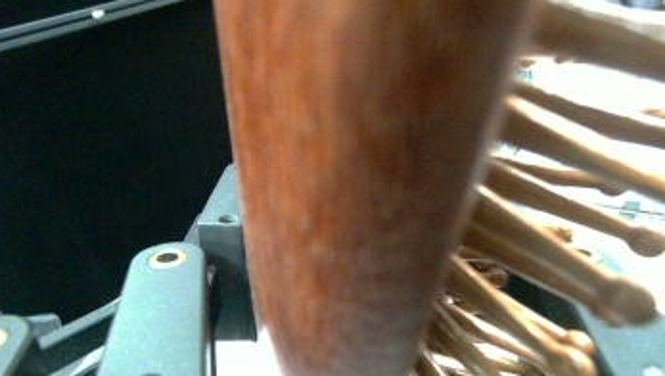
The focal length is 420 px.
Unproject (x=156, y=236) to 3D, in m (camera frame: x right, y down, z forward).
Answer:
(-0.530, 0.147, 1.229)

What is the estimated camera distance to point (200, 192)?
1269 mm

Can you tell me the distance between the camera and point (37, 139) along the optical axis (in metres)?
1.002

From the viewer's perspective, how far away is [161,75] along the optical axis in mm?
1119

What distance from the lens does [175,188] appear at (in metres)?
1.224

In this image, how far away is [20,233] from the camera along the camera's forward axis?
1035 millimetres

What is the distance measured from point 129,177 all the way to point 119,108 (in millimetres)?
191

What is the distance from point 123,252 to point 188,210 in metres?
0.220

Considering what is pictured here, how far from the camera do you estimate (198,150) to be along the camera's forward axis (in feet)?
4.037

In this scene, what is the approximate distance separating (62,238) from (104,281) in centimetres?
17.2

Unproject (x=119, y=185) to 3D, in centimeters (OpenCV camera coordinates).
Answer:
(-59.2, -0.8, 113.7)

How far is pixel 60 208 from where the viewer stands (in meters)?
1.073

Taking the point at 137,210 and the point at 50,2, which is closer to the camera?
the point at 50,2

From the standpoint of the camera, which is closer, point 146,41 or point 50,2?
point 50,2

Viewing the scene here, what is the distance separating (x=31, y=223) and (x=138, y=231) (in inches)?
10.37

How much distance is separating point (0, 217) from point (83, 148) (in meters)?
0.257

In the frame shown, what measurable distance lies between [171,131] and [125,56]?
0.225 m

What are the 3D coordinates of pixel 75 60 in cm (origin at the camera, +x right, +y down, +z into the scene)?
(-62.6, -31.0, 99.5)

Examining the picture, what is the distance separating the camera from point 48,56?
961mm

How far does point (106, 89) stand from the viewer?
105.3cm
